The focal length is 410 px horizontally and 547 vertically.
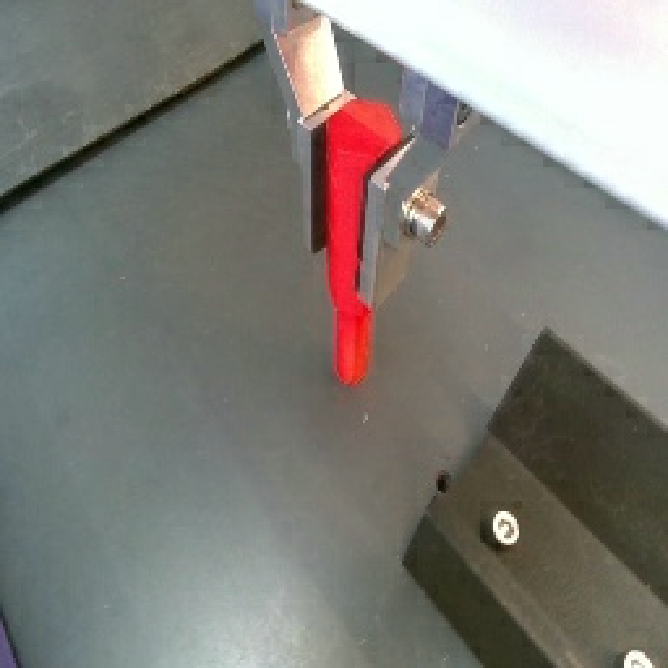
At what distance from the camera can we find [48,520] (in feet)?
0.551

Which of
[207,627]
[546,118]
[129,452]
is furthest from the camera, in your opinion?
[129,452]

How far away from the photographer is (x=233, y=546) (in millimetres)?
163

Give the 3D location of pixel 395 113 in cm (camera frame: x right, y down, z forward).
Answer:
(5.0, -12.1, 29.5)

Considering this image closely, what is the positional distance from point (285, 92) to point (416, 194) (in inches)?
1.98

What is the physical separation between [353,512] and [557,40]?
14.1cm

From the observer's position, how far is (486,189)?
0.845 feet

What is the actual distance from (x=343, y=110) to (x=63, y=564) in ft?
0.549

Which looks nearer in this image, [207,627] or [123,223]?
[207,627]

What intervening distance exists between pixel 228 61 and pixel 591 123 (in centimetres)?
31.2

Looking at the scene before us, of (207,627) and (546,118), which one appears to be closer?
(546,118)

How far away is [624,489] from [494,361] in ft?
0.219

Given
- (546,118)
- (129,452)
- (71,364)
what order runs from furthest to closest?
(71,364) → (129,452) → (546,118)

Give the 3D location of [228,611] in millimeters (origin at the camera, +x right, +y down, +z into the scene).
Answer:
(-37, 78, 153)

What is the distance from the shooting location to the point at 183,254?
9.21 inches

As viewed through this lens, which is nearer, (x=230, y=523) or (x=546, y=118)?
(x=546, y=118)

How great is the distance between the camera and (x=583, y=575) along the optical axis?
0.152 m

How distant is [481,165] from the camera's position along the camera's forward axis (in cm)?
26.8

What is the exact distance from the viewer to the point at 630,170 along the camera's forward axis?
60 millimetres

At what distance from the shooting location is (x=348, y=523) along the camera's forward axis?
0.167 meters

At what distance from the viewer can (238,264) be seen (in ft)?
0.756

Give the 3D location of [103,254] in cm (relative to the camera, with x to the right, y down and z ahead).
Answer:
(-12.9, -3.6, 23.4)

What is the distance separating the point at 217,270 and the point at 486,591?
176mm
